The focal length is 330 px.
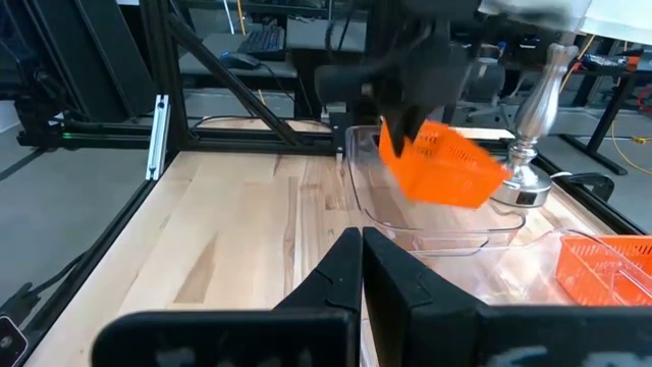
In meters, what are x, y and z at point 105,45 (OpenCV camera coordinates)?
(-1.840, -1.148, 2.667)

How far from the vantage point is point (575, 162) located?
9.391ft

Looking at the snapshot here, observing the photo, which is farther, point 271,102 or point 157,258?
point 271,102

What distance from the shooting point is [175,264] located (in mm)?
390

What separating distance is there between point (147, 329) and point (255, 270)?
1.226ft

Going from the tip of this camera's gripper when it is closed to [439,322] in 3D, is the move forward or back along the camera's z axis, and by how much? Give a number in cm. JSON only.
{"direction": "back", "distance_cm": 6.0}

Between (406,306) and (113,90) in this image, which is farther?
(113,90)

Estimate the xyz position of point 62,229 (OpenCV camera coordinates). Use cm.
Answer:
(-144.2, 23.8, 175.5)

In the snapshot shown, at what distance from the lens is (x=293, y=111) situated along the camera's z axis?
1047 millimetres

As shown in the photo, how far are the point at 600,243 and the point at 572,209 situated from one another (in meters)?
0.178

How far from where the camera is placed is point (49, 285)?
33.2cm

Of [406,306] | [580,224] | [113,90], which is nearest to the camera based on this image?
[406,306]

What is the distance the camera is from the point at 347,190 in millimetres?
556

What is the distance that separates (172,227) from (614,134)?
14.312 ft

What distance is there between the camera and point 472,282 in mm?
396

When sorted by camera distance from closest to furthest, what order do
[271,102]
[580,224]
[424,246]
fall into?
[424,246] → [580,224] → [271,102]

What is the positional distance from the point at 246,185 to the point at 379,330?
0.493 metres

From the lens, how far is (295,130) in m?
0.681

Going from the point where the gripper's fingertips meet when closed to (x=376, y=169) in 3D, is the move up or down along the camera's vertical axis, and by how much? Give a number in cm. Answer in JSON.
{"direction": "up", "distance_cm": 4.8}

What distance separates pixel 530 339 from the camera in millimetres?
35

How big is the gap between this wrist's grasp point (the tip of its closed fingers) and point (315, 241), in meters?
0.339

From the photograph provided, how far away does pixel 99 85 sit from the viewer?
2.648m

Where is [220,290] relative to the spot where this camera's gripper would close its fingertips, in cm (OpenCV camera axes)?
(-13.2, 9.7, 25.4)

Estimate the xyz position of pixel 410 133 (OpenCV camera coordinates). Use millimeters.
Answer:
(83, -54, 341)

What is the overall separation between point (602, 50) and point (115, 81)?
390.9 cm

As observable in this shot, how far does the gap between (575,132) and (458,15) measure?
391.3 cm

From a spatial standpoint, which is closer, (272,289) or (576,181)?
(272,289)
